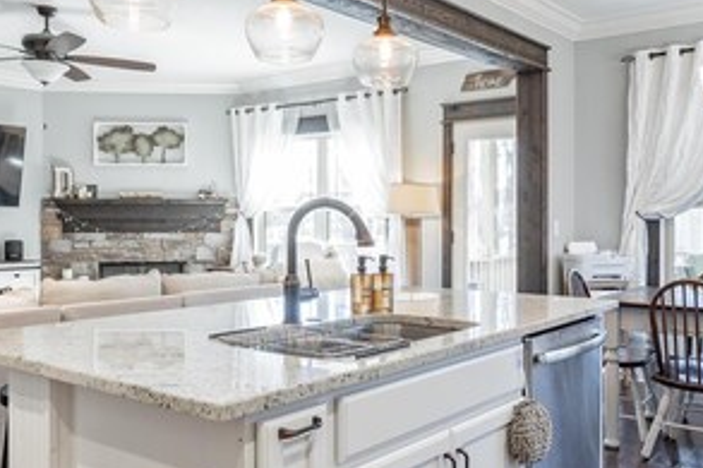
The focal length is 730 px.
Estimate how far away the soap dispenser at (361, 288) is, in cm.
254.5
